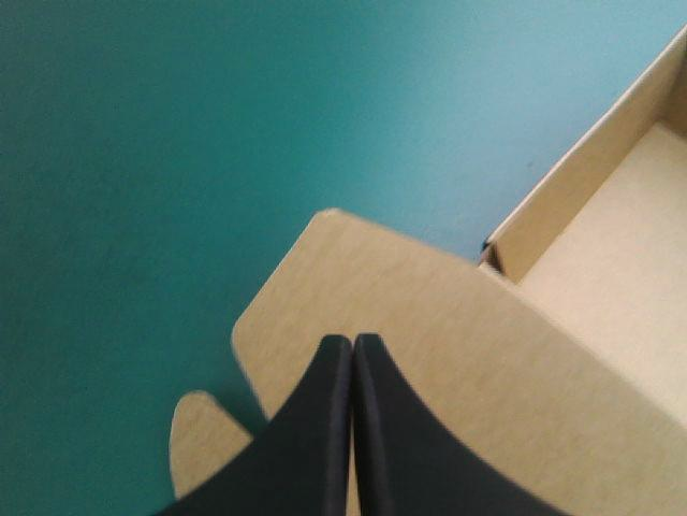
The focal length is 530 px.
Does pixel (499,124) sit beyond the 20 cm mark from the camera? Answer yes or no.
Answer:
Yes
Estimate the camera's range to pixel (187,260). I need it in cm.
Answer:
42.9 cm
Tell me whether pixel (143,139) is closer to the camera than pixel (627,231). Answer yes or no.
Answer:
No
